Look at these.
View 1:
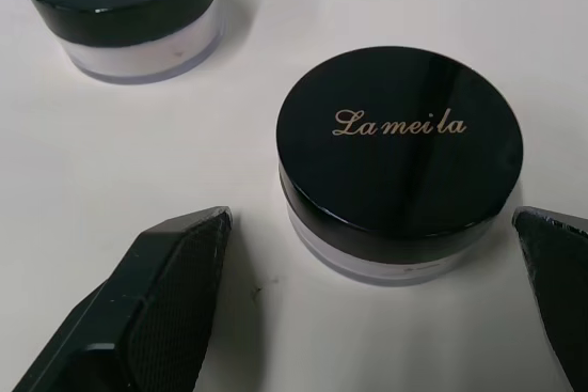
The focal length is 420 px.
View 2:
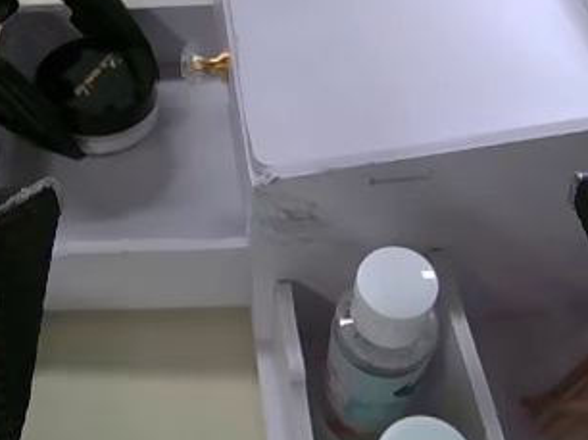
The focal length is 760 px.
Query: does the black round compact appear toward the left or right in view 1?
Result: Right
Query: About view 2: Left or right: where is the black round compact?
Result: Left
